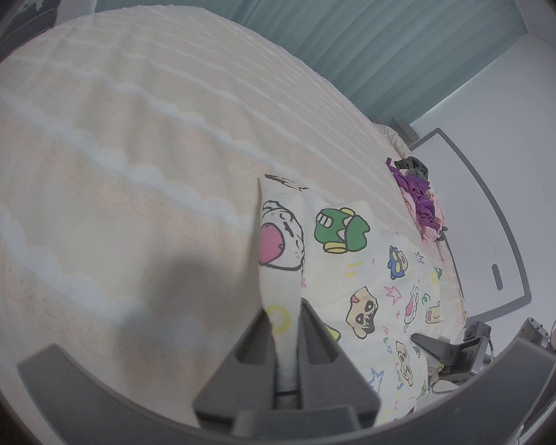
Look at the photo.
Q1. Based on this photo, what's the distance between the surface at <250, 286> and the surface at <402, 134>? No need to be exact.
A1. 186cm.

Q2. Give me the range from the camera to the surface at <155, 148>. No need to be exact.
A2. 10cm.

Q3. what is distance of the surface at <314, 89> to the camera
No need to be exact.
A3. 46cm.

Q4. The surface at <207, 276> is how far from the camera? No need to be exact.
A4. 9cm.

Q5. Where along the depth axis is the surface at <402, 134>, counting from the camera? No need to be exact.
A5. 123cm.

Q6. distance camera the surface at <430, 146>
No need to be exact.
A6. 102cm.

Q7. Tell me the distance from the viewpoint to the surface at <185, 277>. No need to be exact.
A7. 8cm.

